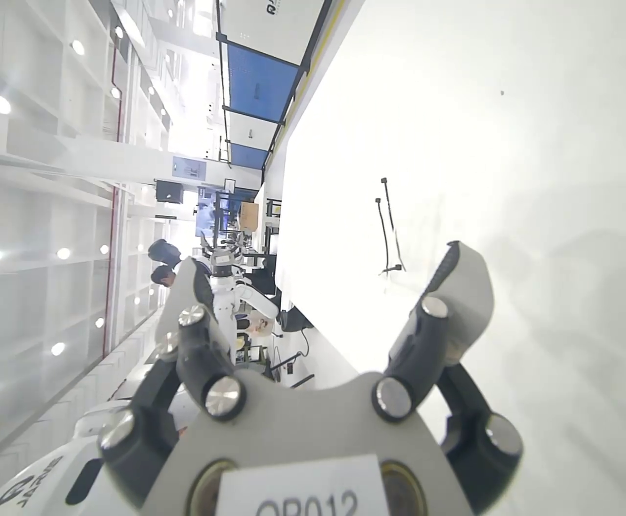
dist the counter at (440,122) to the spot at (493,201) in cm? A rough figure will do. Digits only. 10
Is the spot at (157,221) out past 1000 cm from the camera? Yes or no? no
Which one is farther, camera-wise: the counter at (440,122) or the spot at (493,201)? counter at (440,122)
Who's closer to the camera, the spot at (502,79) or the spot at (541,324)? spot at (541,324)
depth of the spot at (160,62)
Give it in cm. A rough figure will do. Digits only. 465
